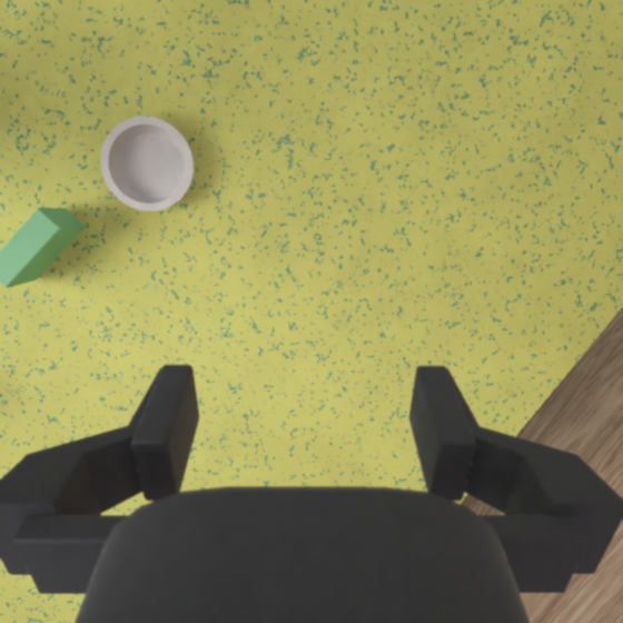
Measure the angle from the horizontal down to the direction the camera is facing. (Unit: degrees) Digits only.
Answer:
78
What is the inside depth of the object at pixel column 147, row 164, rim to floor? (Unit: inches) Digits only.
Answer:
0.4
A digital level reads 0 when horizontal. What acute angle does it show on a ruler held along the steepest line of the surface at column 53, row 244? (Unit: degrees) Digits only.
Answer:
89
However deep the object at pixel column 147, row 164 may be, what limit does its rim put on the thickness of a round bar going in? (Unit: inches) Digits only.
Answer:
1.9
